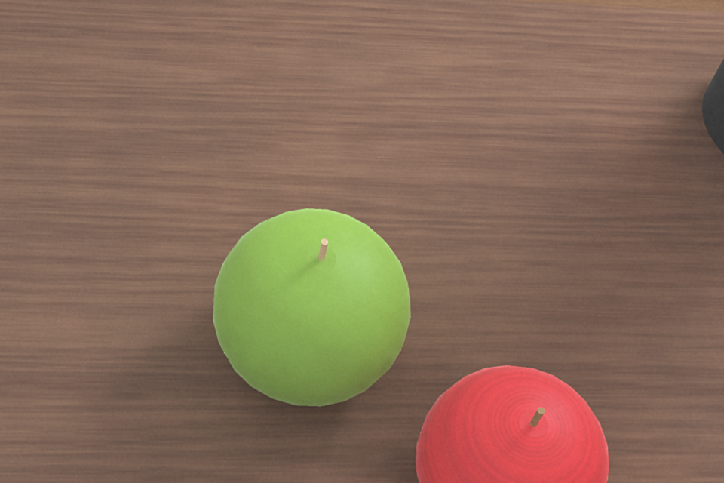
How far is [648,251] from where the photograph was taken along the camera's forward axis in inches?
20.73

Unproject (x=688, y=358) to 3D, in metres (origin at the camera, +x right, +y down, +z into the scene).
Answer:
(0.136, 0.048, 0.499)

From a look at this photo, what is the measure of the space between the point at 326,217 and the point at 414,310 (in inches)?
3.00

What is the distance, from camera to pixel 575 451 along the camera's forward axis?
40.1 centimetres

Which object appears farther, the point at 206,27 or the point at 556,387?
the point at 206,27

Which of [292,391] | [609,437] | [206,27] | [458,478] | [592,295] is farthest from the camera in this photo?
[206,27]

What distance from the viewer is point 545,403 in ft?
1.338

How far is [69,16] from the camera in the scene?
21.93 inches

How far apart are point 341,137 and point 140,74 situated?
9.5 centimetres

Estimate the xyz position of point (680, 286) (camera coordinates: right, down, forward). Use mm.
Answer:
(137, 19, 518)

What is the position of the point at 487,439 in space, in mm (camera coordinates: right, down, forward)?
(42, 66, 399)

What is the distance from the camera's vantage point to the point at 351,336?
1.367 ft

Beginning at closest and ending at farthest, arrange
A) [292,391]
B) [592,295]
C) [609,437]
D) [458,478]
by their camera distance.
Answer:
[458,478], [292,391], [609,437], [592,295]

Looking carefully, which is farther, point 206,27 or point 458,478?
point 206,27

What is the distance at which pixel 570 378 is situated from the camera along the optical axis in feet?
1.594

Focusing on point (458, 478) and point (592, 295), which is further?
point (592, 295)

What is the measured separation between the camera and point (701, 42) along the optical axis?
604mm

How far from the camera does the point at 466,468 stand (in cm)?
40.0

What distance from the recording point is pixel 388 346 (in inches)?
16.87

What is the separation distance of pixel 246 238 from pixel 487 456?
11.7 cm

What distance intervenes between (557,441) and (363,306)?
0.263ft

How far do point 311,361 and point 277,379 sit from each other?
15mm
